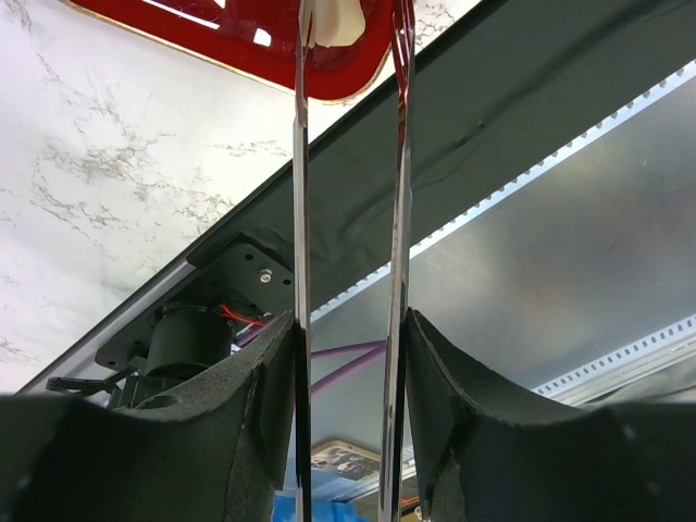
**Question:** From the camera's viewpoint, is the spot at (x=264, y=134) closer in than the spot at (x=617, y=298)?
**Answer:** yes

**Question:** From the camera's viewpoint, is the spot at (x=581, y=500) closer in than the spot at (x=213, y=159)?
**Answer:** yes

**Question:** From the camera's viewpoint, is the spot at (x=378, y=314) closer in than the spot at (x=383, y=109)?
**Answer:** no

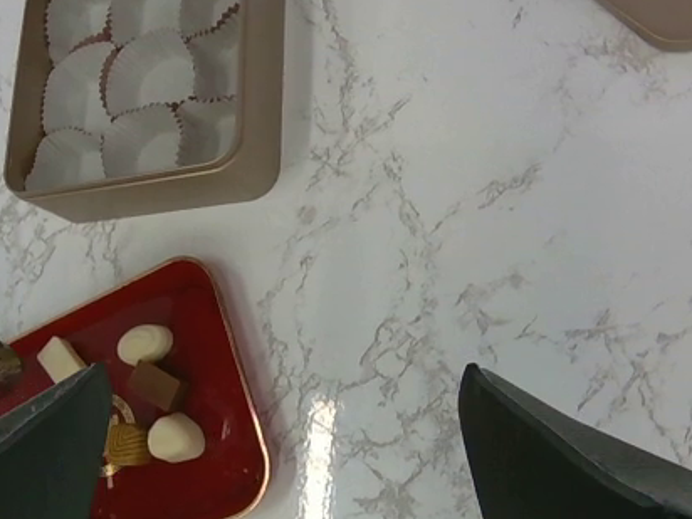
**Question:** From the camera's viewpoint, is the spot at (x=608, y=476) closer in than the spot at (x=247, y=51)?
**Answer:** yes

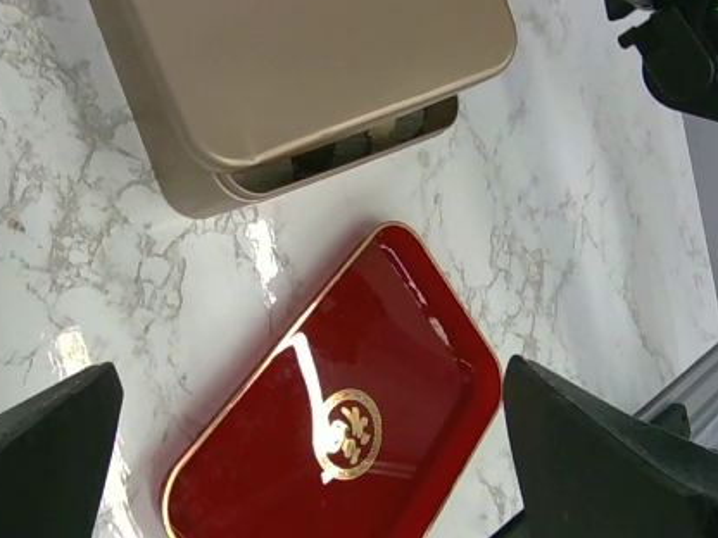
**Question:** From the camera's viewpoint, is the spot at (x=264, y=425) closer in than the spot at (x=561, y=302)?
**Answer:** yes

